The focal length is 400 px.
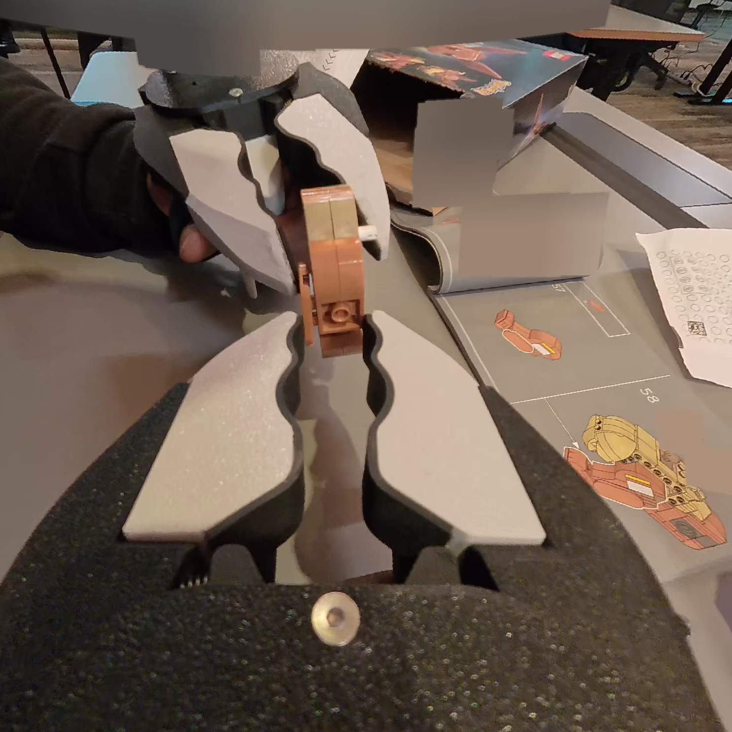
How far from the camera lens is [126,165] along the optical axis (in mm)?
236

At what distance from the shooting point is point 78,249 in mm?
266

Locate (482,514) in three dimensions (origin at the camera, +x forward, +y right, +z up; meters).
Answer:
(0.070, 0.019, -0.025)

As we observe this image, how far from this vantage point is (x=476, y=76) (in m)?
0.391

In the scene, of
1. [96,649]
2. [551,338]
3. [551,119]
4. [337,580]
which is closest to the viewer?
[96,649]

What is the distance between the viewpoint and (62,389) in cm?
20.3

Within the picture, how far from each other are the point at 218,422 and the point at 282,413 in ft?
0.044

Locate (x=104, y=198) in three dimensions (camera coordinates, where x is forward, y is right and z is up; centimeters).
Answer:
(24.1, -17.3, 11.1)

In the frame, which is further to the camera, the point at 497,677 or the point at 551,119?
the point at 551,119

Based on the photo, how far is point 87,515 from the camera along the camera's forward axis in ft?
0.206

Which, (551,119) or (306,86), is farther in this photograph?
(551,119)

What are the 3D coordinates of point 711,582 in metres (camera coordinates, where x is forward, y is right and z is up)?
(0.194, 0.150, -0.094)

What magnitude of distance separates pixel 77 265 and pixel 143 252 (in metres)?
0.045

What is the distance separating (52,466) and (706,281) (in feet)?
1.432

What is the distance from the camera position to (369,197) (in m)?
0.144

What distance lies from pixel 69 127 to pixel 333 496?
0.280m

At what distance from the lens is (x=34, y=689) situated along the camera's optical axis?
0.139 ft

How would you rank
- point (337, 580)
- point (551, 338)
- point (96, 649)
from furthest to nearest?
point (551, 338)
point (337, 580)
point (96, 649)

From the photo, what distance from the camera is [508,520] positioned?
0.070m

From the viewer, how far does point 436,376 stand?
10.0cm

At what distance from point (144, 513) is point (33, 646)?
20 millimetres

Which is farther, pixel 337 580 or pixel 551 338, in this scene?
pixel 551 338

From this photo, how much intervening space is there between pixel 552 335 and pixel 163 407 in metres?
0.257
